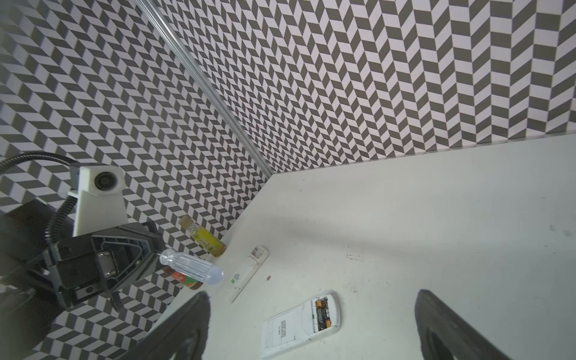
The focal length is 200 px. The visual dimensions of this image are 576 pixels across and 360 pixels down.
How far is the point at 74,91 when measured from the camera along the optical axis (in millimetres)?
516

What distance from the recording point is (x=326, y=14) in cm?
40.7

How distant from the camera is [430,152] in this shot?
18.99 inches

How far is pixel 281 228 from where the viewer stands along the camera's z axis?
56.9cm

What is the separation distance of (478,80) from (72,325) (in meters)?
1.054

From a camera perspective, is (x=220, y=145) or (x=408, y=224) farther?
(x=220, y=145)

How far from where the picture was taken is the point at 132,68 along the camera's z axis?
23.77 inches

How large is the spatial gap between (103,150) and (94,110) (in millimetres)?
101

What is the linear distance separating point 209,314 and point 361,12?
49.1cm

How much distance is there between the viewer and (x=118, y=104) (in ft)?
1.895

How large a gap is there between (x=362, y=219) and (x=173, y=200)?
617 mm

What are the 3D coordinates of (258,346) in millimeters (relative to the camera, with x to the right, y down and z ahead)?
(-90, 266, 361)

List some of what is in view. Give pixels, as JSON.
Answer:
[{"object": "red-labelled bottle", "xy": [184, 279]}]

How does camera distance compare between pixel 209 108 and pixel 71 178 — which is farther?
pixel 209 108

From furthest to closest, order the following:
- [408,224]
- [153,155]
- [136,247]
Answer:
[153,155]
[408,224]
[136,247]

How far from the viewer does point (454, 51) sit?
13.99 inches

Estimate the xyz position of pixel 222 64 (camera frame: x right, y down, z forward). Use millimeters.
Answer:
(-273, -372, 639)

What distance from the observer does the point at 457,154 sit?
41.9 centimetres
